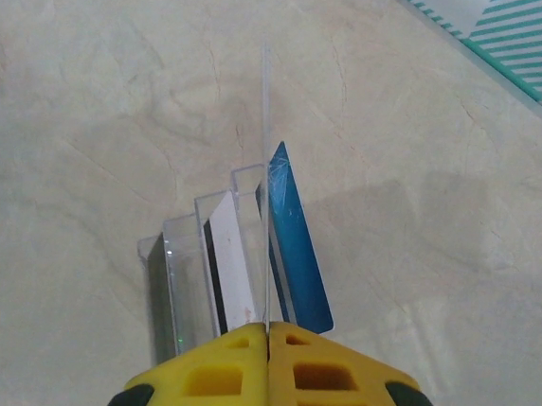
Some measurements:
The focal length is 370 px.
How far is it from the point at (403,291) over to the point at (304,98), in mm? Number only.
177

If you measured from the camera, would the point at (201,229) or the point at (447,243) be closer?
point at (201,229)

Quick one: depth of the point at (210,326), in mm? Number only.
246

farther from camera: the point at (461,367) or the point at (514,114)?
point at (514,114)

